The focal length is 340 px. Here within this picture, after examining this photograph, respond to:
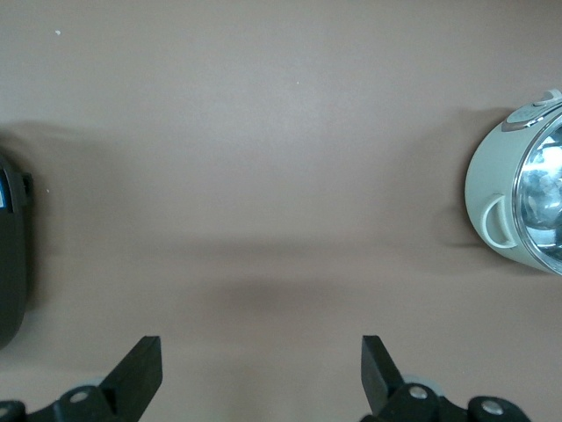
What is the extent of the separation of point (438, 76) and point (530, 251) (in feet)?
0.954

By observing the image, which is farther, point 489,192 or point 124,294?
point 124,294

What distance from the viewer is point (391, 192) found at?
21.92 inches

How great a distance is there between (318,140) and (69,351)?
0.561 m

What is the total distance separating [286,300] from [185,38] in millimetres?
449

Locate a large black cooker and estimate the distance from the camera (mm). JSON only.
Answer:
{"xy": [10, 254], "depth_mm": 499}

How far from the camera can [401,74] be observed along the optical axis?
530 millimetres

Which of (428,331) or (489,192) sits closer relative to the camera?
(489,192)

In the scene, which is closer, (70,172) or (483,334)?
(70,172)

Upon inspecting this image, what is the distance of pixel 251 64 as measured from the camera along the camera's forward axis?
525 millimetres

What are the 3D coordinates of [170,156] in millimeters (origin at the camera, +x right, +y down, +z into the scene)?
(-181, -94, 544)

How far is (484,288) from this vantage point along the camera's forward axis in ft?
1.911

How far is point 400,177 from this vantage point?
0.554m

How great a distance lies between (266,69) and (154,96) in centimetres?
18.1

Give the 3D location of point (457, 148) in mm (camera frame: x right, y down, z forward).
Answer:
(280, -108, 547)

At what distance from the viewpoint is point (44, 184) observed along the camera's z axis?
1.800 ft

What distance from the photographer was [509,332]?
0.595m

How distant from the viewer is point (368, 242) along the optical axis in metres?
0.568
